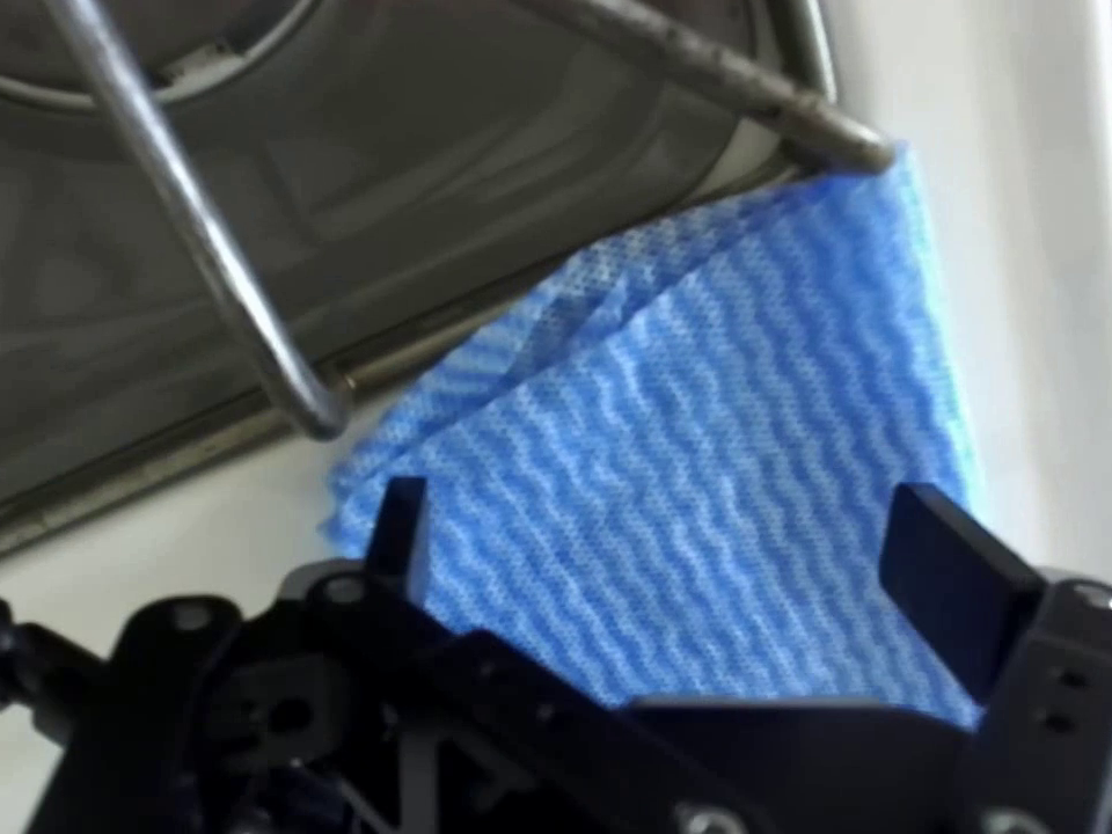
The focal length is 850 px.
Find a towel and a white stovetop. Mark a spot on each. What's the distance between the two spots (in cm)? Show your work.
Towel: at (667, 436), depth ≈ 16.7 cm
White stovetop: at (981, 77), depth ≈ 15.7 cm
Gap in the image plane ≈ 8.7 cm
Depth gap = 16.7 − 15.7 = 1.0 cm
Straight-line distance = √(gap in the image plane² + depth gap²) = √(8.7² + 1.0²) = 8.8 cm
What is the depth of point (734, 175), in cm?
15.9
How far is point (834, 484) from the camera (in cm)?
17.6
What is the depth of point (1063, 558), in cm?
20.1
